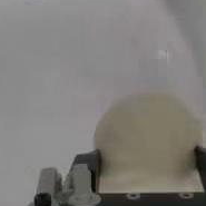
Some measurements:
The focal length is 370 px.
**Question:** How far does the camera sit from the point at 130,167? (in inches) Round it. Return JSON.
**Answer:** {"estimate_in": 9}

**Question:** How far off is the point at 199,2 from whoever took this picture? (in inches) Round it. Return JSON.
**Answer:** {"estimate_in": 17}

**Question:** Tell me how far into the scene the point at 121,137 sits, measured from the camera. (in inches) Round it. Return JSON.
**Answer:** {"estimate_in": 9}

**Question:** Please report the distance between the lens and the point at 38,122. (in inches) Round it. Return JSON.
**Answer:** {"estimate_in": 15}

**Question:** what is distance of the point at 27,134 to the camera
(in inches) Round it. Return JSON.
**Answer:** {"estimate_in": 15}

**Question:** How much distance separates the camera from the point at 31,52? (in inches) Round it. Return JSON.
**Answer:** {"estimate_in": 15}

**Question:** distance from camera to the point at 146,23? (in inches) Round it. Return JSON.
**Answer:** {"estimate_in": 15}

